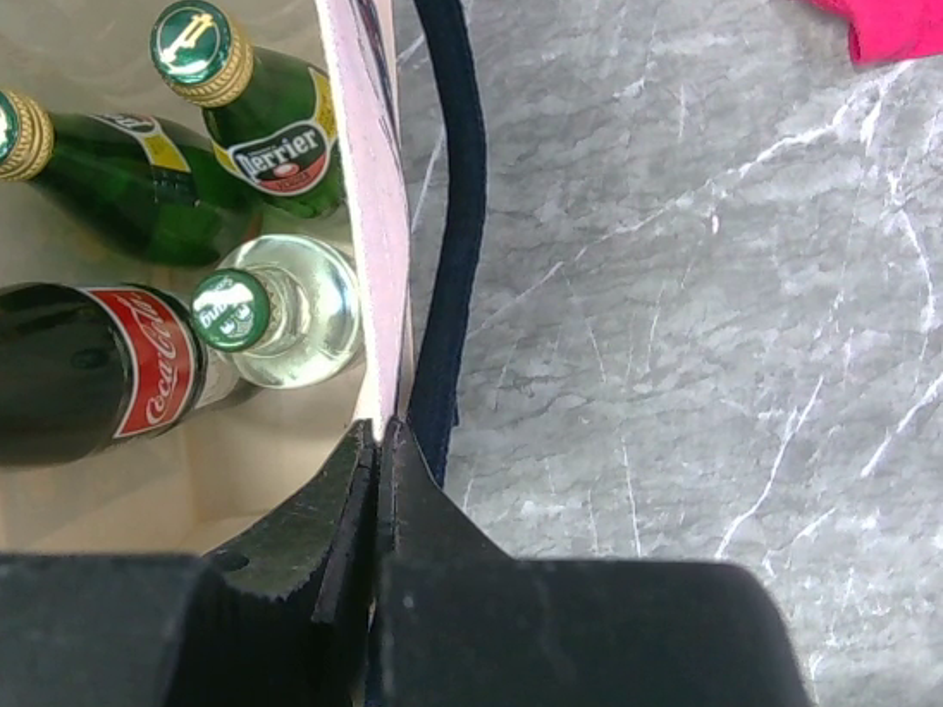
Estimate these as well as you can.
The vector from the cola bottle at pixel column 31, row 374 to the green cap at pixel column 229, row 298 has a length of 0.061 m.
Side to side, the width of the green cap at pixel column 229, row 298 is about 0.025 m.
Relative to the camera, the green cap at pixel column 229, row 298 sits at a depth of 0.218 m.
